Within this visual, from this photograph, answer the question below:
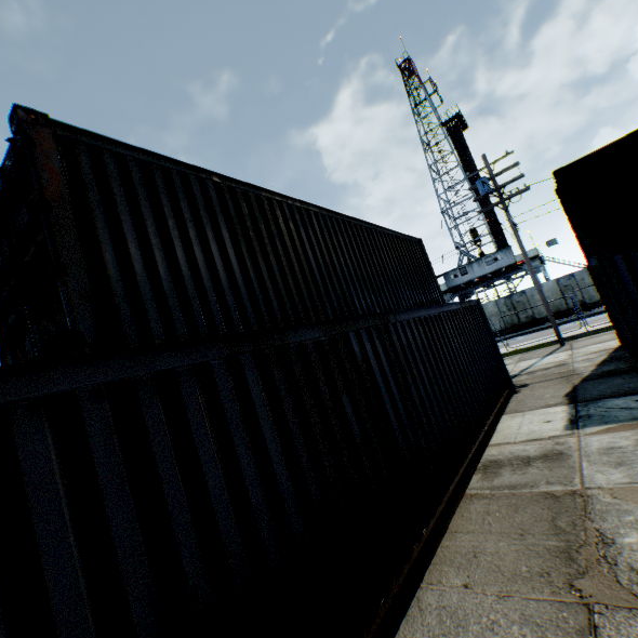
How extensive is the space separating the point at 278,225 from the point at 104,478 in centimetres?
536

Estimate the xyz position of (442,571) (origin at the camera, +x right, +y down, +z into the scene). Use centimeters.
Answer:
(135, 275, 372)

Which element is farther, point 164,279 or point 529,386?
point 529,386

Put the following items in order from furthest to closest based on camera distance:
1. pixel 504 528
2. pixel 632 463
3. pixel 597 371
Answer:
pixel 597 371
pixel 632 463
pixel 504 528

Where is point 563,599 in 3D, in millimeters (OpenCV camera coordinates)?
(2084, 2387, 2895)

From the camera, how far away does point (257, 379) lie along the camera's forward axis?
2.96 m

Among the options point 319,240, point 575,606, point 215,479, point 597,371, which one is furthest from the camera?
point 597,371

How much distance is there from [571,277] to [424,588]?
1289 inches

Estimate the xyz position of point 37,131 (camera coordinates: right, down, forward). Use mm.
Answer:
(-2935, -1955, 3651)

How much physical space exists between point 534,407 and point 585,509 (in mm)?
4821

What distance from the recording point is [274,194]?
673 cm

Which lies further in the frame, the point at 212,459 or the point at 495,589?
the point at 495,589

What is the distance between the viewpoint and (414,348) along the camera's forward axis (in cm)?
579

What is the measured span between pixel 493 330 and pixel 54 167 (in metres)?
34.7

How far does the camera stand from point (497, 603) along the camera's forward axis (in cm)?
307

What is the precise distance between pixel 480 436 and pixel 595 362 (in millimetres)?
6616

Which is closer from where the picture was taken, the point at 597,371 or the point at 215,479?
the point at 215,479

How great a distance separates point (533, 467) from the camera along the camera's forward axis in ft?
17.5

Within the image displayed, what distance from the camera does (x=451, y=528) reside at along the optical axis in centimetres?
446

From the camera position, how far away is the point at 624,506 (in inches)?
149

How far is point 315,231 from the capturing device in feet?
24.6

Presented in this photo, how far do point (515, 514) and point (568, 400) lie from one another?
4.94 meters

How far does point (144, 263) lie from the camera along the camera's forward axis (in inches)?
163
